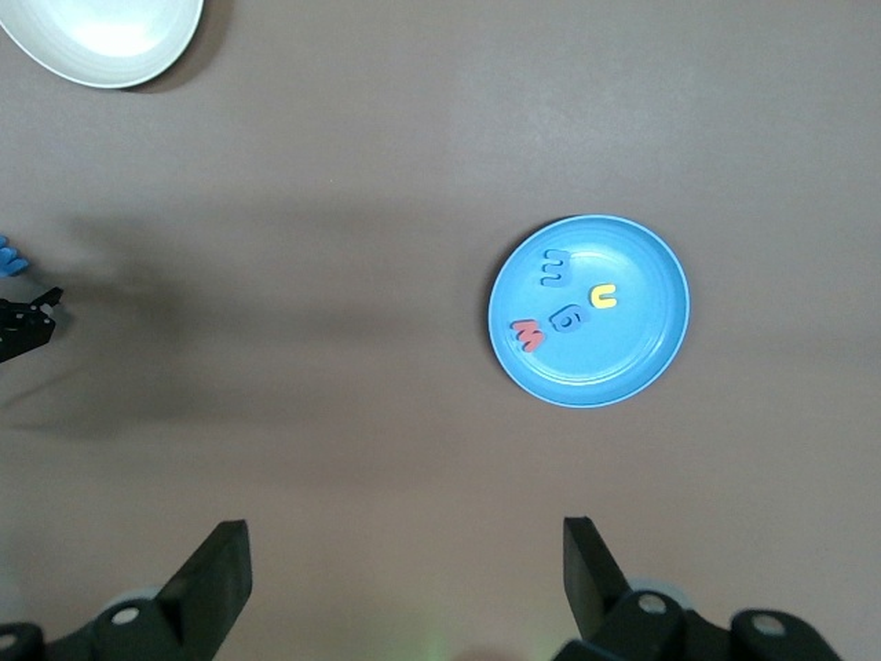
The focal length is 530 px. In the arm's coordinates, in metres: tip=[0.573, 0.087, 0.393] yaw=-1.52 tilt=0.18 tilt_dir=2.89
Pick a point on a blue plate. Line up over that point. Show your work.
Blue plate: at (647, 263)
Where the gripper would land: (450, 279)
Gap right in the image ≈ 0.197 m
Gap up in the image ≈ 0.017 m
Image right, in the arm's axes = (cos(yaw), sin(yaw)) = (cos(-1.52), sin(-1.52)) = (0.051, -0.999)
Image up, in the arm's axes = (-sin(yaw), cos(yaw)) = (0.999, 0.051)
Move = gap right × image right + gap up × image up = 0.197 × (0.051, -0.999) + 0.017 × (0.999, 0.051) = (0.027, -0.196) m
New position = tip + move = (0.573, 0.087) + (0.027, -0.196) = (0.600, -0.109) m
Distance to move = √(0.027² + (-0.196)²) = 0.198 m
Lined up before moving (within 0.02 m)? 0.198 ≥ 0.02, so no
